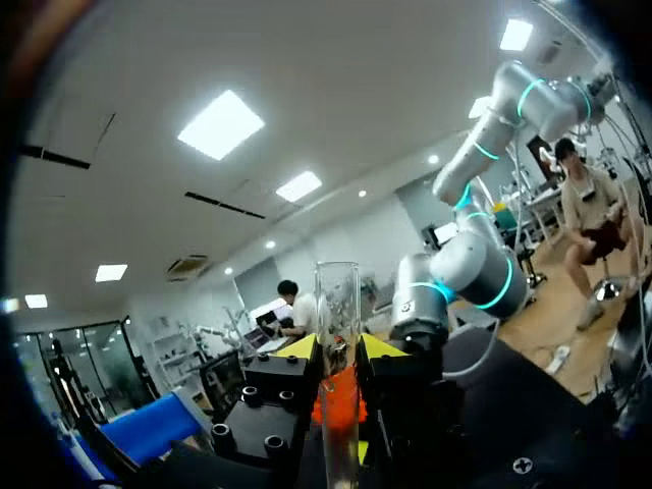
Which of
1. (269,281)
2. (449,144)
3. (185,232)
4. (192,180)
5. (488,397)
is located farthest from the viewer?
(269,281)

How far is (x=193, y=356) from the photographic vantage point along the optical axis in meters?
3.526

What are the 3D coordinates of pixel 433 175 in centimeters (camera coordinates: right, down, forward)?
(255.3, -210.5, 507.0)

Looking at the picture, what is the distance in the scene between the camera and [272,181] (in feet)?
8.806

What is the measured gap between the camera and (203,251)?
341.6 cm

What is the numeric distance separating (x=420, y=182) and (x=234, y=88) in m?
4.992

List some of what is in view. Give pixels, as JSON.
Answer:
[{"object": "clear glass test tube", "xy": [336, 307]}]

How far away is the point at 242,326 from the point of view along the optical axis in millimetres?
3303

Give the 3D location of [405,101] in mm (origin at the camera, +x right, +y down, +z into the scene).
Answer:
(859, -1920, 2105)

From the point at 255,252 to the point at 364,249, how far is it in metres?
2.598

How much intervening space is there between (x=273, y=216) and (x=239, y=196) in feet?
3.794

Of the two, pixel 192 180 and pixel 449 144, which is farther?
pixel 449 144

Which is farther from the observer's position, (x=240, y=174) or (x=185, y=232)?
(x=185, y=232)

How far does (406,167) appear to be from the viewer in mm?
4090

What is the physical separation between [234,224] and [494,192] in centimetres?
582.0

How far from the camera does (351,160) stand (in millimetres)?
3102

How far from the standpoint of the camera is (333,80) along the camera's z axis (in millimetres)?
1489

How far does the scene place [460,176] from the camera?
0.520 m
